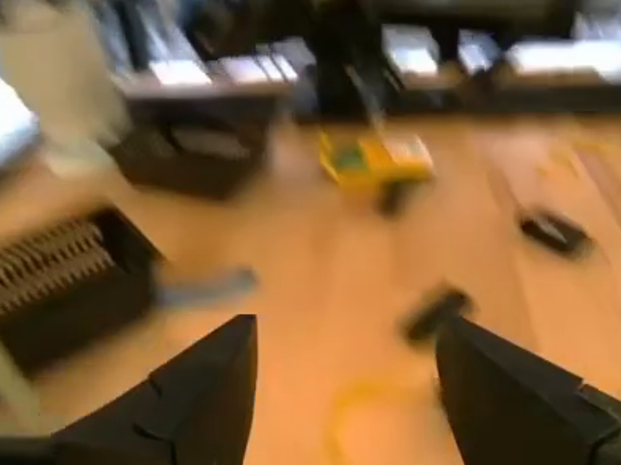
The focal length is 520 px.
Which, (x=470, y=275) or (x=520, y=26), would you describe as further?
(x=520, y=26)

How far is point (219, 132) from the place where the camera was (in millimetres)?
589

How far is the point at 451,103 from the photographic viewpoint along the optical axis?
0.614 meters

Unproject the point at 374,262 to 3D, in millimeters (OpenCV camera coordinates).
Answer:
(51, 24, 414)

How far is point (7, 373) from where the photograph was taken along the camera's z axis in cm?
25.8

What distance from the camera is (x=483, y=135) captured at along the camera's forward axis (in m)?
0.578

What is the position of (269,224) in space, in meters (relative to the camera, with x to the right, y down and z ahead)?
(-0.038, -0.007, 0.466)

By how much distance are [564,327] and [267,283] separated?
214 millimetres

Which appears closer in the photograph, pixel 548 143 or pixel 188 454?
pixel 188 454

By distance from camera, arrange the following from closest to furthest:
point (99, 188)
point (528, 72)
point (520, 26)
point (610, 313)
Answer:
1. point (610, 313)
2. point (99, 188)
3. point (528, 72)
4. point (520, 26)

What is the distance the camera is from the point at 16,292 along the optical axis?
388 mm

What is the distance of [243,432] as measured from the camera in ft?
0.296

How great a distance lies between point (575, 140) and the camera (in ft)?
1.829

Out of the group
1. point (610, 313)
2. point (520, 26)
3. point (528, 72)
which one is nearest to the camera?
point (610, 313)

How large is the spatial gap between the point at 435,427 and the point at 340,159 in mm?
311

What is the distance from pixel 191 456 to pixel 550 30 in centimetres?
85.8

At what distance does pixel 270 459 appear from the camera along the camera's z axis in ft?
0.926

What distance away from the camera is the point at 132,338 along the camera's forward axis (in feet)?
1.189

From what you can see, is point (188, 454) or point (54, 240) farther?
point (54, 240)

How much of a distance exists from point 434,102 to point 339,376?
40.2 cm

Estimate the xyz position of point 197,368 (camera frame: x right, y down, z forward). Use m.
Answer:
(-0.017, 0.021, 0.077)

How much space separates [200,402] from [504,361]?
0.159 feet

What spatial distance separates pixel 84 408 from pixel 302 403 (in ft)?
0.452
